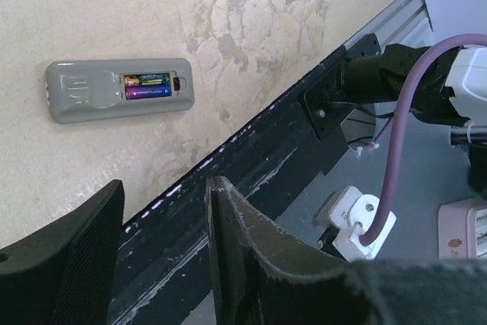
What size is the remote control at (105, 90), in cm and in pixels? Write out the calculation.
True span ≈ 12.9 cm
Edges: (46, 93), (193, 86)
Apparent span = √((193 - 46)² + (93 - 86)²) = 147 px
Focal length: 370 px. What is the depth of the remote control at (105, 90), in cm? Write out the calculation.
Depth = focal length · true span / apparent span = 370 · 12.9 / 147 = 32.5 cm
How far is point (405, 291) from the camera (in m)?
0.03
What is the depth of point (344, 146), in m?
0.51
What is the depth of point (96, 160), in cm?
31.4
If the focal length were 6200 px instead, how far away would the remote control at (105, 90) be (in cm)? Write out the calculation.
Depth = focal length · true span / apparent span = 6200 · 12.9 / 147 = 544.1 cm
